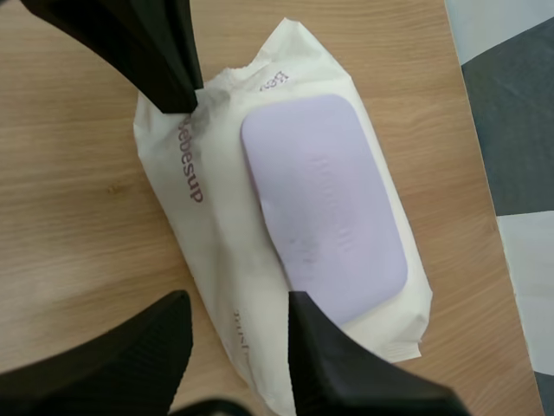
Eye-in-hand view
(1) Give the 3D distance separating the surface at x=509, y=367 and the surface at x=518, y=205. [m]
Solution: 0.148 m
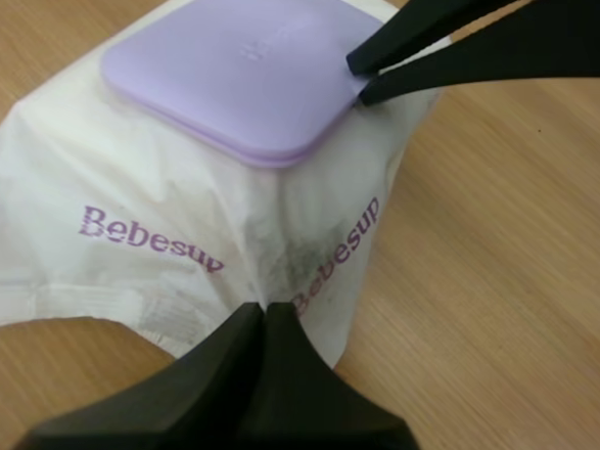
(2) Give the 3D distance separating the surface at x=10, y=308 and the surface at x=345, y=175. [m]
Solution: 0.120 m
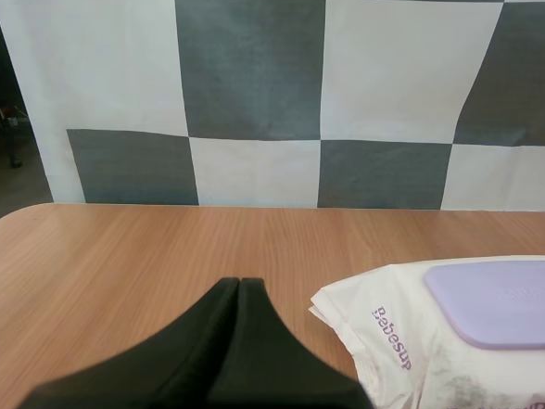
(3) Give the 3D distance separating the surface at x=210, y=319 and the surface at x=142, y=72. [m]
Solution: 0.370 m
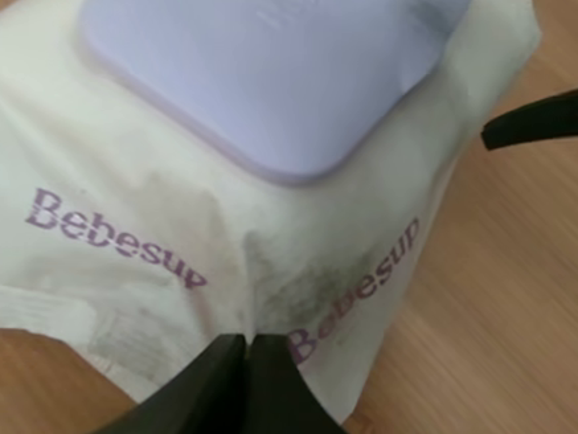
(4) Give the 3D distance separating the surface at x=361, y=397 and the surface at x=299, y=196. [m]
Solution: 0.083 m
